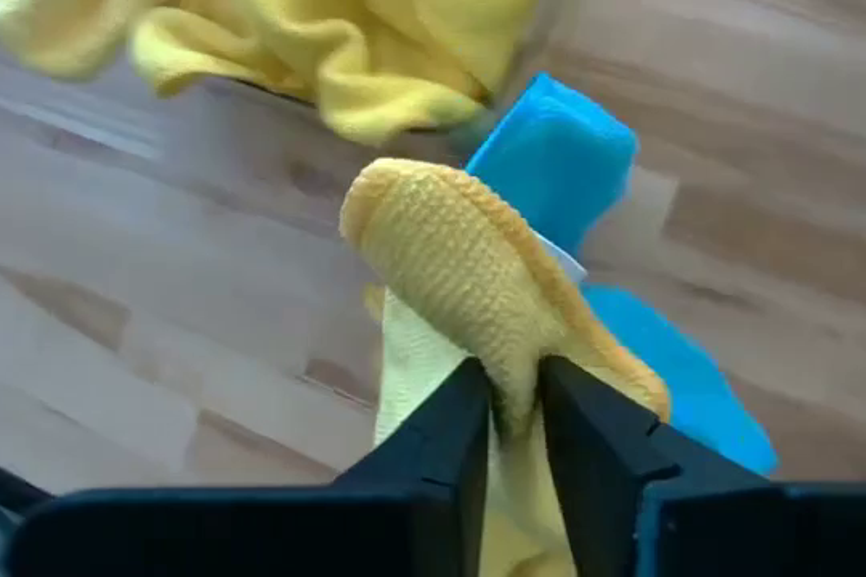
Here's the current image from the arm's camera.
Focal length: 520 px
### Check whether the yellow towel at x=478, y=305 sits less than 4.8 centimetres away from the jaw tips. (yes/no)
yes

